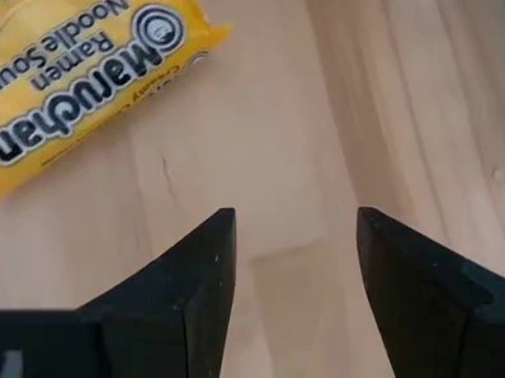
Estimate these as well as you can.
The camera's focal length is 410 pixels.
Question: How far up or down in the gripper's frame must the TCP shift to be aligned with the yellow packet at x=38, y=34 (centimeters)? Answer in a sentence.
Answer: The TCP, moving up or down in the gripper's frame to center on the yellow packet at x=38, y=34, needs to go 4.2 centimeters up.

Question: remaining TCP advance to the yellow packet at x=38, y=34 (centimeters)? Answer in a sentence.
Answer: The forward distance from the fingertips along the gripper's axis to the yellow packet at x=38, y=34 is 7.5 centimeters.

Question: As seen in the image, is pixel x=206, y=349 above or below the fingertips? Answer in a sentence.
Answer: In the image, pixel x=206, y=349 is below the fingertips.

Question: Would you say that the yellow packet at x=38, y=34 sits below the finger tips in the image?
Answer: No.

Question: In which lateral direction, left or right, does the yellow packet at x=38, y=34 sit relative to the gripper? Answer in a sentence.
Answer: To line up with the yellow packet at x=38, y=34, the gripper must shift left.

